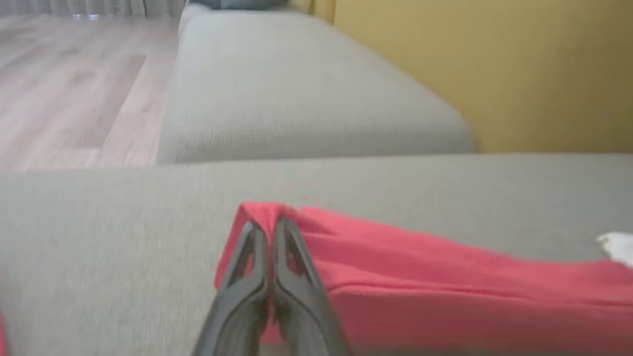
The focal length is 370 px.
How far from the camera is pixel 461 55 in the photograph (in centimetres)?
80.5

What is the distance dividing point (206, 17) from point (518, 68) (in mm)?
1042

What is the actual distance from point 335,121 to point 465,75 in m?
0.330

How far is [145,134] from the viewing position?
126.1cm

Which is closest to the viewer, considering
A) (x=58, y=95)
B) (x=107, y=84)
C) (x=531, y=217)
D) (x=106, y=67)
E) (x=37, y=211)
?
(x=37, y=211)

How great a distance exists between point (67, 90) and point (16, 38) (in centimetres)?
126.6

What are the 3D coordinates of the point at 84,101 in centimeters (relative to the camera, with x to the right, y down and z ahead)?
(-98.5, -33.2, 146.5)

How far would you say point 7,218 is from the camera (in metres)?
0.295

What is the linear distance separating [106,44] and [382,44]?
1998mm

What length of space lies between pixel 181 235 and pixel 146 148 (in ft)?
3.299

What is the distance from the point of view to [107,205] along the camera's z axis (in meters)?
0.320

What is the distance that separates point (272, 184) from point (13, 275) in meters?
0.236

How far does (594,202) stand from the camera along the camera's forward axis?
0.408 metres

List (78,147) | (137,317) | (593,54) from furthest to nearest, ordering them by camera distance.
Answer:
(78,147), (593,54), (137,317)

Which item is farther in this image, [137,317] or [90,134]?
[90,134]

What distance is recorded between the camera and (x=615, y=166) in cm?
51.9

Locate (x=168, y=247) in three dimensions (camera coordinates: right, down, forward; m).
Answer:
(-0.117, 0.055, 0.279)

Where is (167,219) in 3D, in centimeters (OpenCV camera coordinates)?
(-13.2, 3.6, 31.1)

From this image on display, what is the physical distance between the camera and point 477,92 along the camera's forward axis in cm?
76.2

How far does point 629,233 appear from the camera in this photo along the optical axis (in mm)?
362

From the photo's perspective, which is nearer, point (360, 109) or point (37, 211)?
point (37, 211)

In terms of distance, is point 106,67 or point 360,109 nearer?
point 360,109

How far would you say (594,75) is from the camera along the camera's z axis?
616 mm
